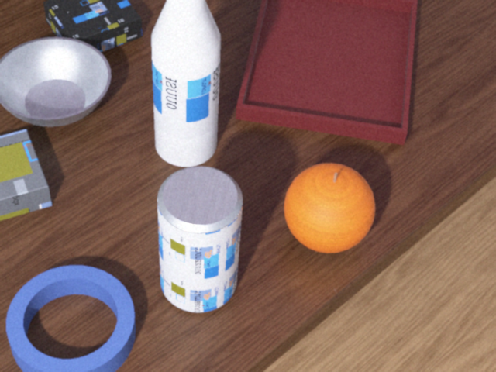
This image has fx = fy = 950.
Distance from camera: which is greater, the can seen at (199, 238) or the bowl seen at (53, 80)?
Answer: The bowl
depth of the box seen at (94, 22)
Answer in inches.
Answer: Roughly 39.2 in
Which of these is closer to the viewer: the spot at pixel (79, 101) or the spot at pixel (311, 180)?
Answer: The spot at pixel (311, 180)
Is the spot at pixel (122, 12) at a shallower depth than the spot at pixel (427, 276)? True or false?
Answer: True
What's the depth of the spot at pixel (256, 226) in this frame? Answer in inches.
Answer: Roughly 34.3 in
